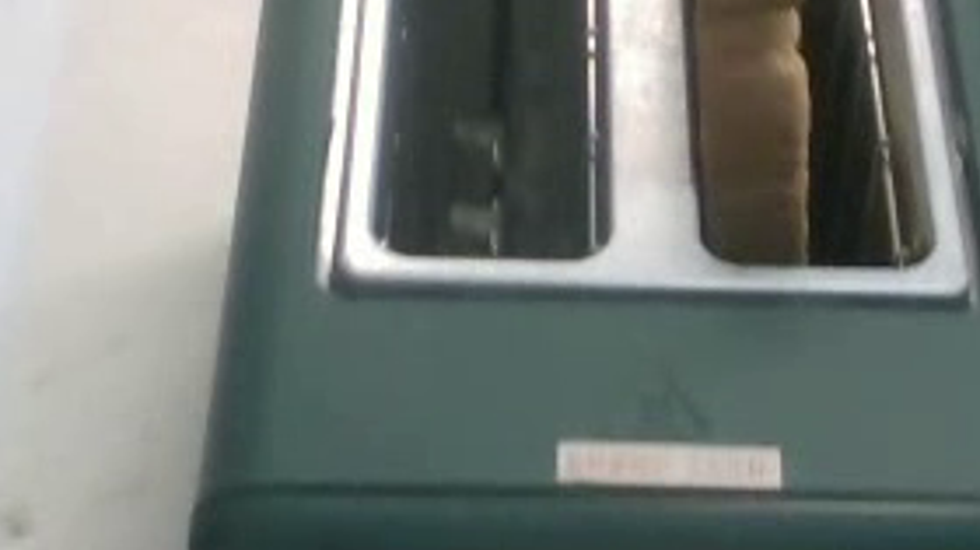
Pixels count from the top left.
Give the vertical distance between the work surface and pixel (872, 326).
0.157 m.
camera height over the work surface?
0.384 m.
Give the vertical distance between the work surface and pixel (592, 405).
0.157 m.
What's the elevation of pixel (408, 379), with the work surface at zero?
0.157 m.
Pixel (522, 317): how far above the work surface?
0.157 m.
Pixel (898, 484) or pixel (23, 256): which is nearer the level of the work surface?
Pixel (23, 256).
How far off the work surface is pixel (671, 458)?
0.157 m.
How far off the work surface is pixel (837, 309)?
0.157 m.
